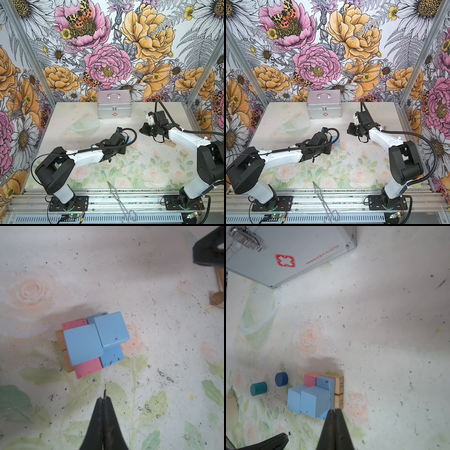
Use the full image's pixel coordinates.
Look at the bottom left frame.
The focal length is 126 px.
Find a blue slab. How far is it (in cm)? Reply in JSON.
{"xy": [112, 356], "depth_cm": 14.6}
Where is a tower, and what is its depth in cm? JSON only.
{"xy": [94, 342], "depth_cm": 11.4}
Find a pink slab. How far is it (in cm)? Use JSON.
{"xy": [87, 369], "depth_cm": 13.5}
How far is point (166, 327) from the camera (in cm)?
21.7
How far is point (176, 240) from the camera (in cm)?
28.9
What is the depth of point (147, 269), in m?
0.24
